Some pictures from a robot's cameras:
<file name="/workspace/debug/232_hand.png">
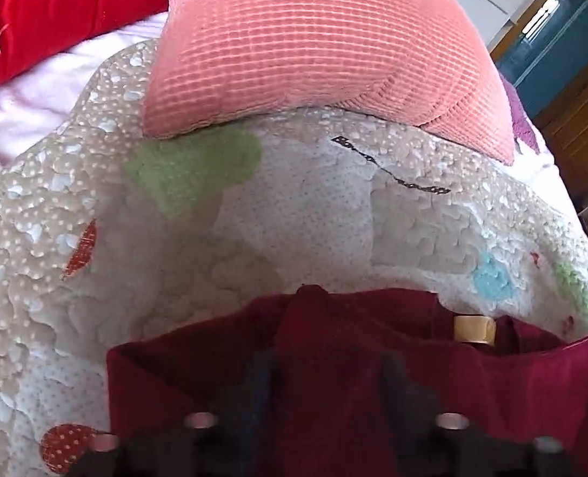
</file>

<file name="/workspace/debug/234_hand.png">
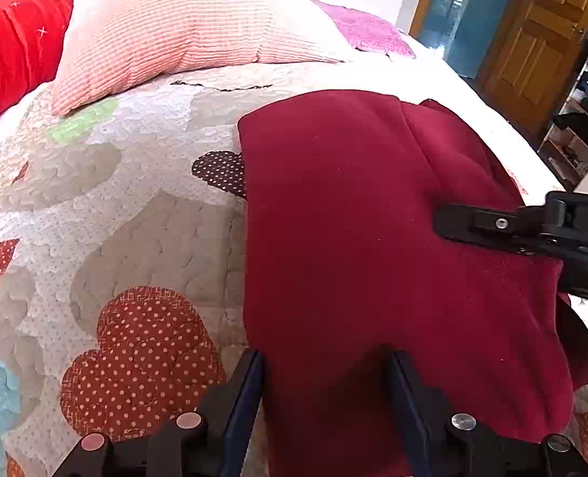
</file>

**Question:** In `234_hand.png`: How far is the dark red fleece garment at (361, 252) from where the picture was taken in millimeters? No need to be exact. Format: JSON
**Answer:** {"result_mm": 148}

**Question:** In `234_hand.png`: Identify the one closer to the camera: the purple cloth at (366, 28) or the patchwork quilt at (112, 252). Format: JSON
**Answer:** {"result": "patchwork quilt"}

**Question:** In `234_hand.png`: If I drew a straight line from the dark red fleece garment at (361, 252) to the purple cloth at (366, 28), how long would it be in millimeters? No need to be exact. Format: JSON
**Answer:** {"result_mm": 569}

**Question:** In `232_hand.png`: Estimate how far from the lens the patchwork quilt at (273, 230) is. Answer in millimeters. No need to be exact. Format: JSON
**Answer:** {"result_mm": 198}

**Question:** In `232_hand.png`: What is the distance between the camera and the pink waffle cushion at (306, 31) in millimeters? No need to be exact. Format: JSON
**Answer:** {"result_mm": 187}

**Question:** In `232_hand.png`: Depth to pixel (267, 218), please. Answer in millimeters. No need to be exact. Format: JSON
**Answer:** {"result_mm": 200}

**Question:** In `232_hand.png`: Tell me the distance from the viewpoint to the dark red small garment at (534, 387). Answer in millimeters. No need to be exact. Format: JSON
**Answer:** {"result_mm": 169}

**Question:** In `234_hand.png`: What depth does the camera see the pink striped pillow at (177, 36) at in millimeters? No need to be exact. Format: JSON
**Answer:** {"result_mm": 305}

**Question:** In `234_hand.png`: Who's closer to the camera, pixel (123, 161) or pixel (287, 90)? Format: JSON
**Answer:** {"result": "pixel (123, 161)"}

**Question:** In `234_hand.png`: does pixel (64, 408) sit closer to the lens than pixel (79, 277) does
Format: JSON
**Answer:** {"result": true}

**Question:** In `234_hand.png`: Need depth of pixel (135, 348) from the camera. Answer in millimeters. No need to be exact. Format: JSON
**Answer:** {"result_mm": 148}

